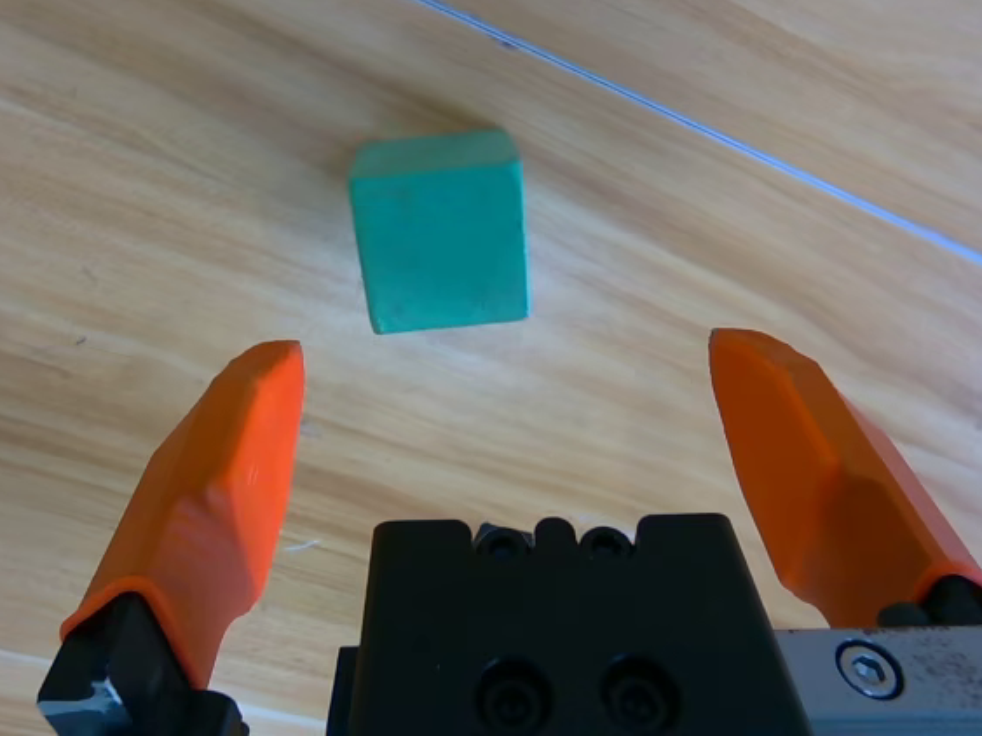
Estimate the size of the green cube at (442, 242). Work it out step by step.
Actual size ≈ 5.1 cm
Edges: (431, 136), (451, 327)
Size in pixels = √((451 − 431)² + (327 − 136)²) = 192 px
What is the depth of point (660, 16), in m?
0.179
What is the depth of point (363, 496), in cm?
24.5
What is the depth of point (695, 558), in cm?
7.6
